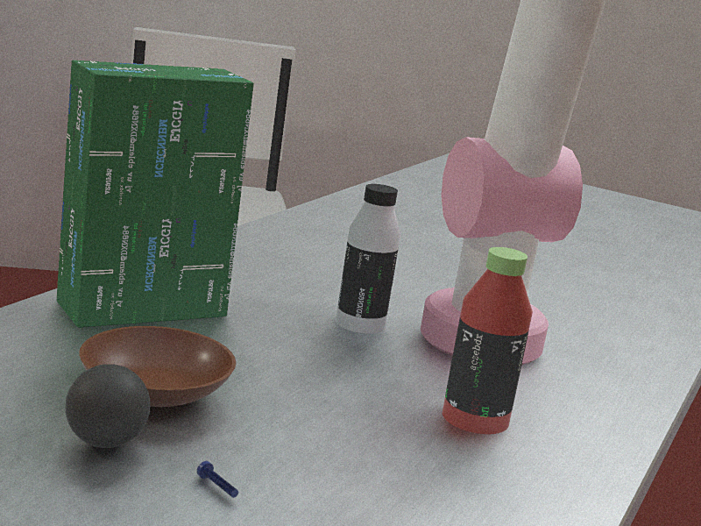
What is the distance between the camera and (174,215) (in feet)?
3.055

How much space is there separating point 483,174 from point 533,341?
16.7 cm

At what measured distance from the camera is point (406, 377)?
36.24 inches

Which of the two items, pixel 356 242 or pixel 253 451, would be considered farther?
pixel 356 242

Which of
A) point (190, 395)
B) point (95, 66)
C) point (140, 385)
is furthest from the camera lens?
point (95, 66)

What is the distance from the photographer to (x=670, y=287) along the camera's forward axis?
129.1 cm

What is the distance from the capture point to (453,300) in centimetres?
100.8

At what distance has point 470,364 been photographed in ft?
2.703

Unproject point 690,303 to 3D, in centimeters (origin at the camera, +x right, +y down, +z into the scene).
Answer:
(39.6, 4.7, 124.2)

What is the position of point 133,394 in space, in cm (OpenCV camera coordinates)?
(-14.5, 8.8, 71.3)

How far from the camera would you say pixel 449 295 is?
3.395 ft

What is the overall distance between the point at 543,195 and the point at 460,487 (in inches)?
12.02

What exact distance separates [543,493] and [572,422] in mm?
132

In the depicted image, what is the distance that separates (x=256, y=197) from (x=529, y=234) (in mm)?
1910

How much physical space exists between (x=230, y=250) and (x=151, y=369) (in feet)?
0.529

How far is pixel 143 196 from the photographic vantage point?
2.985ft

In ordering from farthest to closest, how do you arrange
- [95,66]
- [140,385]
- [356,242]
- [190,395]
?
[356,242]
[95,66]
[190,395]
[140,385]

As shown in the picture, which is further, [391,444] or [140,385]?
[391,444]

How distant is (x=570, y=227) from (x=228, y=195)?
0.309 m

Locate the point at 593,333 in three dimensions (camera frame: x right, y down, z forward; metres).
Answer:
(0.250, 0.072, 1.096)

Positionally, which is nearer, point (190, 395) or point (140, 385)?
point (140, 385)

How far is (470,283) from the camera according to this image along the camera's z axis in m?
0.983

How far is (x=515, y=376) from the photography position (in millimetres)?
832
